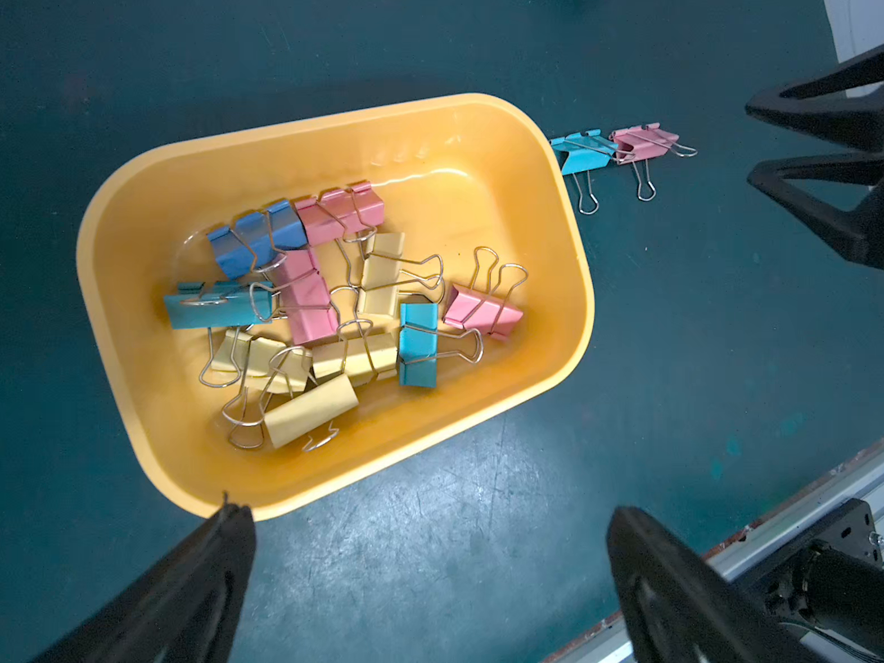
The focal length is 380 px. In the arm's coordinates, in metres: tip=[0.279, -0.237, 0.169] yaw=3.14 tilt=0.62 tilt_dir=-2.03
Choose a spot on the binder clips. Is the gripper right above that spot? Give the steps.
Binder clips: pixel (306, 298)
Spot straight below the gripper: (367, 431)
Offset right in the image ≈ -0.033 m
Offset up in the image ≈ 0.070 m
Image right, in the arm's axes = (cos(yaw), sin(yaw)) = (cos(3.14), sin(3.14)) = (-1.000, 0.002)
Image up, in the arm's axes = (-sin(yaw), cos(yaw)) = (-0.002, -1.000)
Move = offset right · image right + offset up · image up = -0.033 · (-1.000, 0.002) + 0.070 · (-0.002, -1.000) = (0.033, -0.070) m
Target = tip + move = (0.279, -0.237) + (0.033, -0.070) = (0.312, -0.307) m
Length of the move = √(0.033² + (-0.070)²) = 0.077 m
Lined up (within 0.02 m)? 0.077 ≥ 0.02, so no
